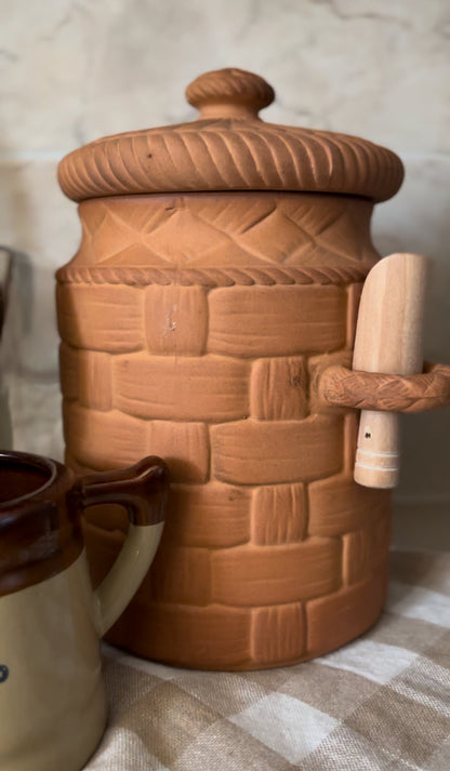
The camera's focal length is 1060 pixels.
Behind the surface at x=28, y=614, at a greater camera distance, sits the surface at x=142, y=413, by 7.0cm.
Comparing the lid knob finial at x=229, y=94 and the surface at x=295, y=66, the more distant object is the surface at x=295, y=66.
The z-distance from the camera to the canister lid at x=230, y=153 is 43.5cm.
